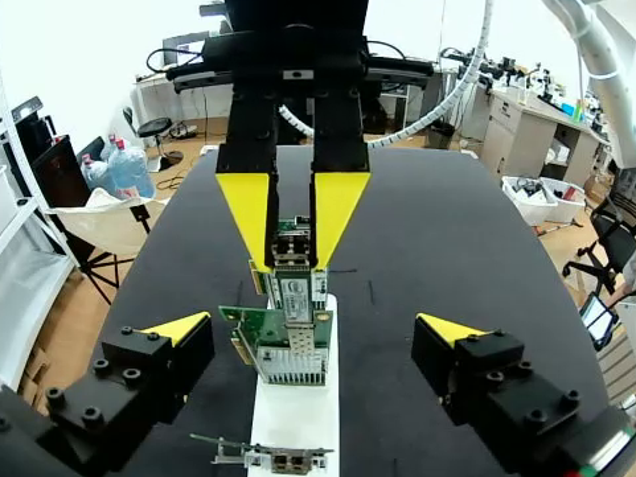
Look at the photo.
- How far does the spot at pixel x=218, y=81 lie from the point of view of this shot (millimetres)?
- Around 122 millimetres.
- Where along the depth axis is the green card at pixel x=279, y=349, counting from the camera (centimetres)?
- Around 17.8 centimetres.
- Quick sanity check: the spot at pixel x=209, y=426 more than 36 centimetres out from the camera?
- No.
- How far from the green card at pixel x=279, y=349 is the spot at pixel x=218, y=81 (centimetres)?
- Around 16.9 centimetres.
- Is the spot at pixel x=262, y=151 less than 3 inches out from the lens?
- No.
